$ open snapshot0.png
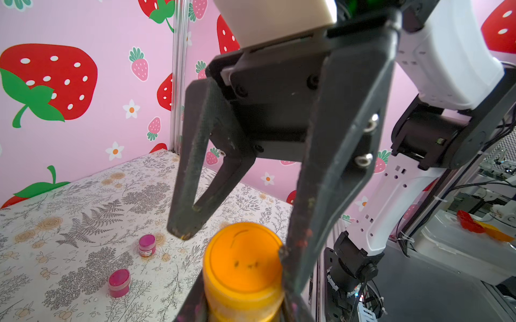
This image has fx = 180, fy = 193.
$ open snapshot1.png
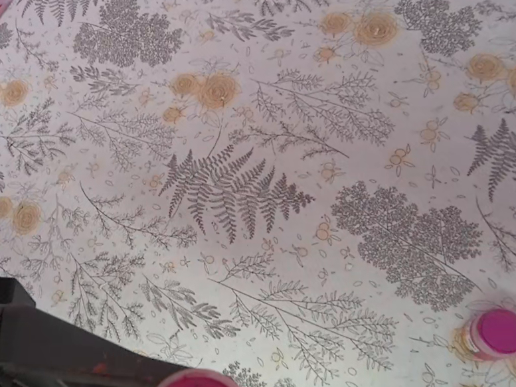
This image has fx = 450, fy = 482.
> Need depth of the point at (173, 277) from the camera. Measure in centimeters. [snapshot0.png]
around 37.8 centimeters
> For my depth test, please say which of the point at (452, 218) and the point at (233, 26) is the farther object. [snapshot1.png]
the point at (233, 26)
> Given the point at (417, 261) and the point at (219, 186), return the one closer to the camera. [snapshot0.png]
the point at (219, 186)
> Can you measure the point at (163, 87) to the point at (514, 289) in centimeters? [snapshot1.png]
around 38.9 centimeters
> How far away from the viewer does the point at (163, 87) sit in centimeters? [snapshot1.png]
around 54.5 centimeters
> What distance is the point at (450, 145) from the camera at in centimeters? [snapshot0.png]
around 25.3 centimeters
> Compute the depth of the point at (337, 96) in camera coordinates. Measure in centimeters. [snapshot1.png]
around 52.4 centimeters
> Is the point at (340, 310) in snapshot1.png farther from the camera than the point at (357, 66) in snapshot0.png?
yes
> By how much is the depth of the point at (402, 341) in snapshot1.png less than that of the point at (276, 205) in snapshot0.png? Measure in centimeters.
24.1 centimeters
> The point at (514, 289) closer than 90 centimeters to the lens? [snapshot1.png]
yes
